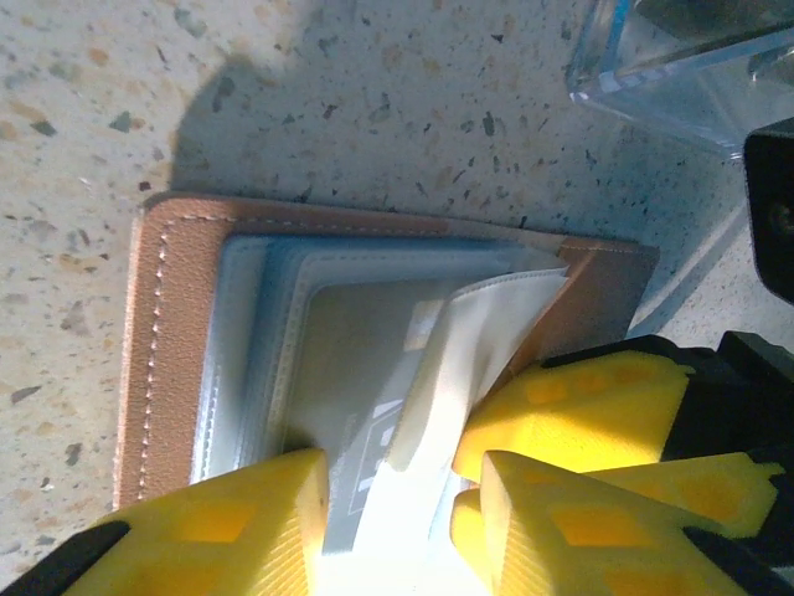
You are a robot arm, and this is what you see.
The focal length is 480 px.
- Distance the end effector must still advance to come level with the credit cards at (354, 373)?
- 1.0 centimeters
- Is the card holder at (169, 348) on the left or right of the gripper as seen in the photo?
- left
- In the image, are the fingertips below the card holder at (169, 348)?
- yes
